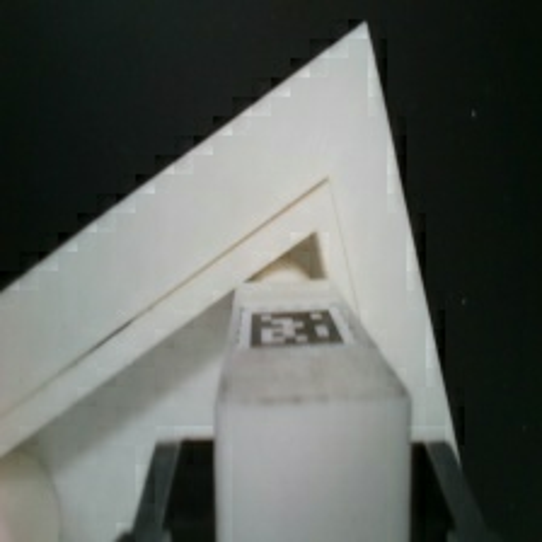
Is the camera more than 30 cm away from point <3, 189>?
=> nope
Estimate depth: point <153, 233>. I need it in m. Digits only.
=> 0.122
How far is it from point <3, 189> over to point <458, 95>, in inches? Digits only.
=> 6.9
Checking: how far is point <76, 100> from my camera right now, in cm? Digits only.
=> 14.6
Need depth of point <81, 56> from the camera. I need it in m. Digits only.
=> 0.144
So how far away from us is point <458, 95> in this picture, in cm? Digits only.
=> 14.6
